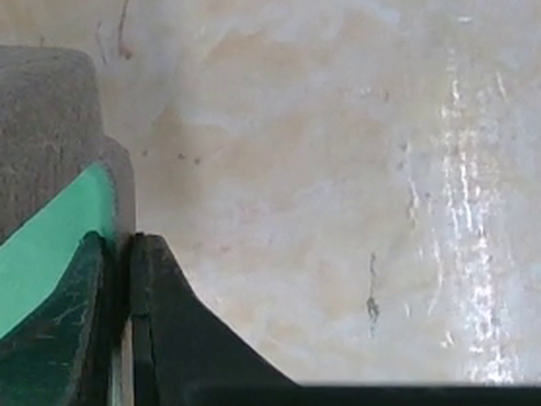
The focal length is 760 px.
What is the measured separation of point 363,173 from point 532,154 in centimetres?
5.2

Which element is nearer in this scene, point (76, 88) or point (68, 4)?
point (76, 88)

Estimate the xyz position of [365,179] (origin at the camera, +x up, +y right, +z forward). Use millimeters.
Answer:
(8, 30, 257)

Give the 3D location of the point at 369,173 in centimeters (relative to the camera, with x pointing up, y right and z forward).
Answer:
(1.0, 3.1, 25.6)

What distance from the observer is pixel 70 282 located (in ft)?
0.370

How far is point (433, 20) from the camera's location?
25.0 cm

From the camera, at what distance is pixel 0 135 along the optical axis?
92 mm

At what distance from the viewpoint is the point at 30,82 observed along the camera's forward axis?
10.7cm

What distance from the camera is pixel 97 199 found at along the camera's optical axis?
0.453ft

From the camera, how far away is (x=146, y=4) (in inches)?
9.89

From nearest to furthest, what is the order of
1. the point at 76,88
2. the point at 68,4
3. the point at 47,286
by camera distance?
the point at 76,88, the point at 47,286, the point at 68,4

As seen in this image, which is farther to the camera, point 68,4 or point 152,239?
point 68,4

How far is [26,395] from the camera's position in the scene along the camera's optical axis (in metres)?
0.073

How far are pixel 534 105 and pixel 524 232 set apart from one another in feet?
0.132

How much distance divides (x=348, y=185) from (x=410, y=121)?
2.9cm

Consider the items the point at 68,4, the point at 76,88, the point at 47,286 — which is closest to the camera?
the point at 76,88

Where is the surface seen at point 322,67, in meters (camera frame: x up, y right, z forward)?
(0.045, 0.017, 0.253)

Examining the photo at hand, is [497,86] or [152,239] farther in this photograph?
[497,86]

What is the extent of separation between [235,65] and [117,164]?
0.386 ft

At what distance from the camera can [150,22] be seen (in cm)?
25.2

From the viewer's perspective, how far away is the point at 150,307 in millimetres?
104

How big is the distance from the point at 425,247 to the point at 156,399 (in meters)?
0.194

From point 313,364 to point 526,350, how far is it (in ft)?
0.222
